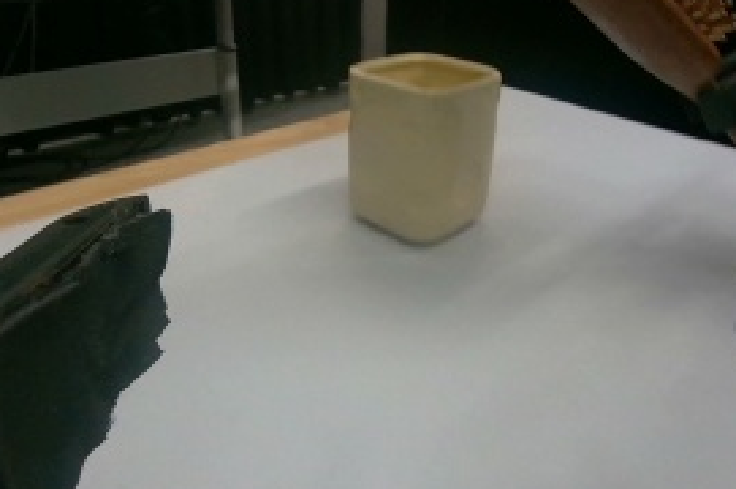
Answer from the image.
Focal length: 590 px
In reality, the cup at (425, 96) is 9.6 centimetres wide.
